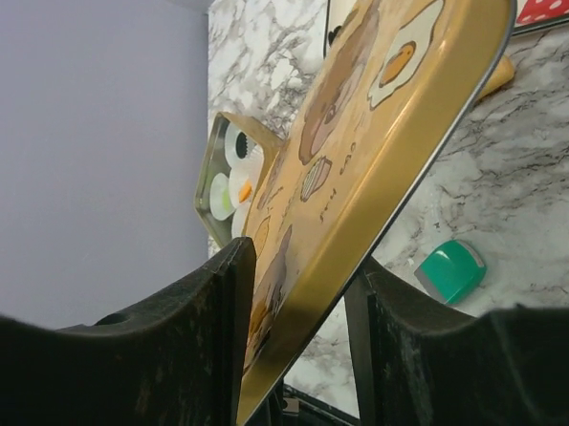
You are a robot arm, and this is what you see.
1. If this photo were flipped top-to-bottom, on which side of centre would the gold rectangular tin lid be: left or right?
right
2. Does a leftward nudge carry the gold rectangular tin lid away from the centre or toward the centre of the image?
toward the centre
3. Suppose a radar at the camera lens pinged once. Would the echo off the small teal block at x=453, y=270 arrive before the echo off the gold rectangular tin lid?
no
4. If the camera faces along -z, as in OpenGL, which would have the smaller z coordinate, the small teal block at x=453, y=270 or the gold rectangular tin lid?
the small teal block
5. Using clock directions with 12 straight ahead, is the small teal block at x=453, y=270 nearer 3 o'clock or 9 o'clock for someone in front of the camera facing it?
9 o'clock
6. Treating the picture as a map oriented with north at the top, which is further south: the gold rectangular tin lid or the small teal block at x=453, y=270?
the small teal block
